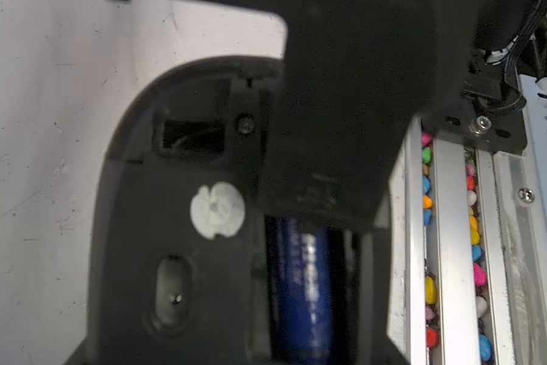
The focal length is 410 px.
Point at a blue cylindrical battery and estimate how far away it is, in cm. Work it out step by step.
Pixel: (299, 250)
Opposite edges: (270, 293), (331, 290)
Size in pixels = √((331 − 270)² + (293 − 290)²) = 61 px
True size ≈ 1.1 cm
Distance from the camera = focal length × true size / size in pixels = 410 × 1.1 / 61 = 7.4 cm
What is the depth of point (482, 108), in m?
0.291
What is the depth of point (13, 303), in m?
0.206
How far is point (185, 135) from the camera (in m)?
0.085
